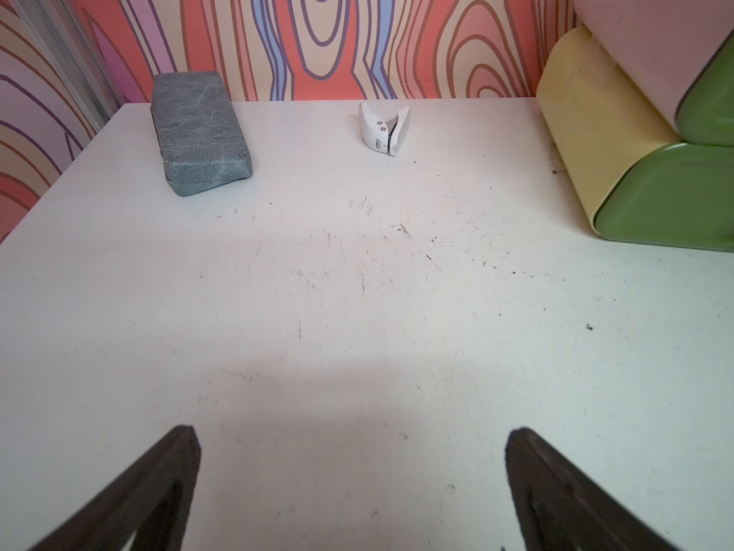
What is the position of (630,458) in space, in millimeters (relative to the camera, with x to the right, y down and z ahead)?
(127, 83, 154)

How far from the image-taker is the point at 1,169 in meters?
0.268

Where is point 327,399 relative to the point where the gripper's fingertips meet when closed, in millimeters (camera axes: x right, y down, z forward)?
(-19, 13, 70)

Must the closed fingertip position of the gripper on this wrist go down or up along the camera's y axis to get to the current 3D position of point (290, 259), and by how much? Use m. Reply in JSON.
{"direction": "up", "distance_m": 0.060}

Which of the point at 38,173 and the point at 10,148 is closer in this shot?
the point at 10,148

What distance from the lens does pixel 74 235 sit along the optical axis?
231 mm

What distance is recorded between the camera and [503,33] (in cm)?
35.6

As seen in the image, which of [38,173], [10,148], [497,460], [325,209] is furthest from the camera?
[38,173]

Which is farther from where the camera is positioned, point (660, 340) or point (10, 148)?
point (10, 148)

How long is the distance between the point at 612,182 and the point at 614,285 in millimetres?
65

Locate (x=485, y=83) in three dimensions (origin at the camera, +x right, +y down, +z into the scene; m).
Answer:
(0.151, -0.230, 0.393)

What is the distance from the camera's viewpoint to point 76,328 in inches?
7.35

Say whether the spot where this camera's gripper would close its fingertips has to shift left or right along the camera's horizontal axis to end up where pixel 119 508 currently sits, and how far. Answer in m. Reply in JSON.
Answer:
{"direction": "left", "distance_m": 0.049}

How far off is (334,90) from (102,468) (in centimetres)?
40.0

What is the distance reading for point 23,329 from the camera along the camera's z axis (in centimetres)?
18.5

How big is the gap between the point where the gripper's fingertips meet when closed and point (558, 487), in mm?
52

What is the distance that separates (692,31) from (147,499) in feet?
0.939

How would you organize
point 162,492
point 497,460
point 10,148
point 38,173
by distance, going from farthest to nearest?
1. point 38,173
2. point 10,148
3. point 497,460
4. point 162,492

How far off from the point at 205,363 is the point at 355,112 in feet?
0.954

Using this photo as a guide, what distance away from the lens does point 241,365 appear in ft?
0.577

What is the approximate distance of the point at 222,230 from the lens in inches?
9.34

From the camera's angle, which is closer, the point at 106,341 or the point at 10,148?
the point at 106,341

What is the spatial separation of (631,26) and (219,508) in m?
0.350

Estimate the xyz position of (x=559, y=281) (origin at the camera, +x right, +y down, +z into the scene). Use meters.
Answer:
(0.132, 0.004, 0.214)

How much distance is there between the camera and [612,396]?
17.0cm

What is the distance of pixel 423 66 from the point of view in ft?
1.229

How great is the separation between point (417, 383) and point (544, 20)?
41.1cm
